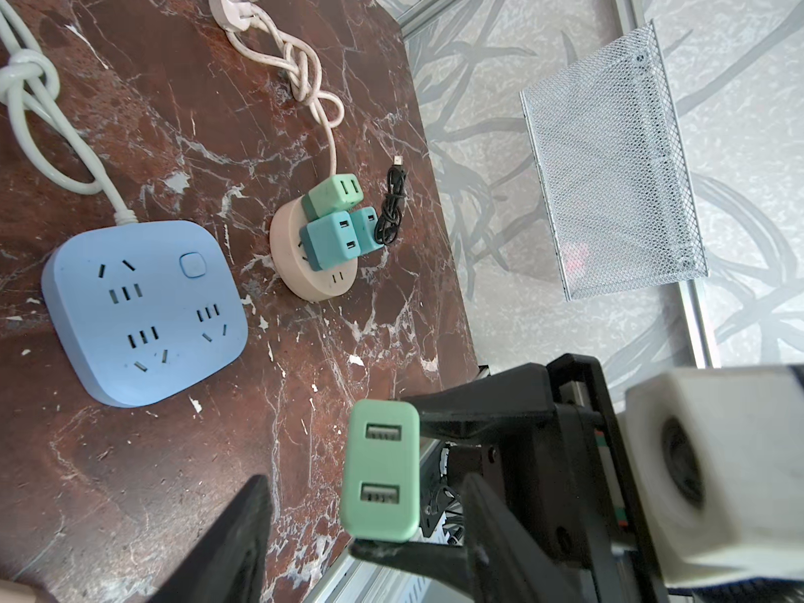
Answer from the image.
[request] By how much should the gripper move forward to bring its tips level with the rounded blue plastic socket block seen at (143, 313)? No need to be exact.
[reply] 0.11 m
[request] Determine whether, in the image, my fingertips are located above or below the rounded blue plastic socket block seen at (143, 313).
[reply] below
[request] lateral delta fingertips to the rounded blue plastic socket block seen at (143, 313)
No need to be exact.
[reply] 0.13 m to the left
